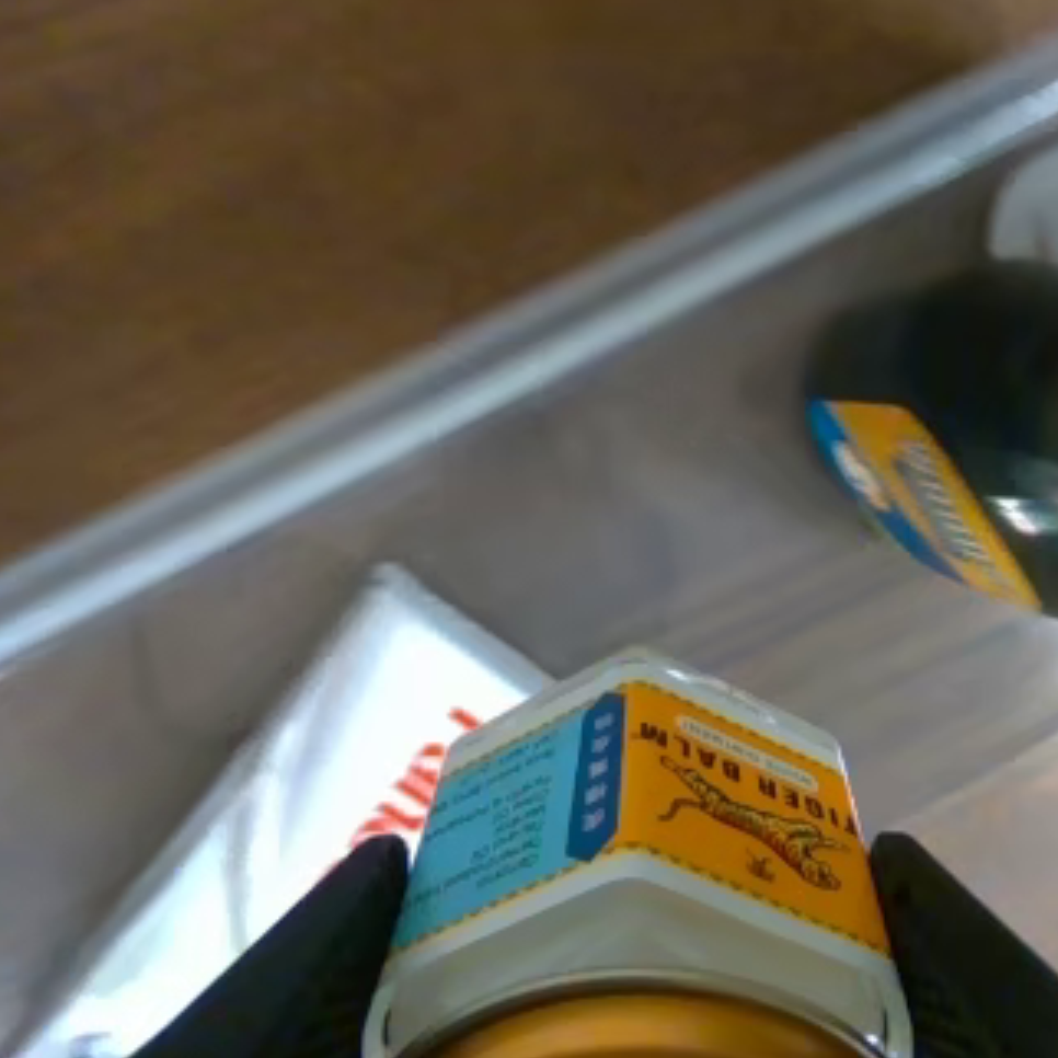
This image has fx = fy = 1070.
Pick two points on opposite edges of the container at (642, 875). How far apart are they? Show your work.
Actual size ~ 3.6 cm
Opposite edges: (412, 877), (869, 877)
Apparent size = 869 - 412 = 457 px
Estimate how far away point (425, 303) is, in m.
0.192
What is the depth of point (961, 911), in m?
0.077
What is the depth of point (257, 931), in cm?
16.7
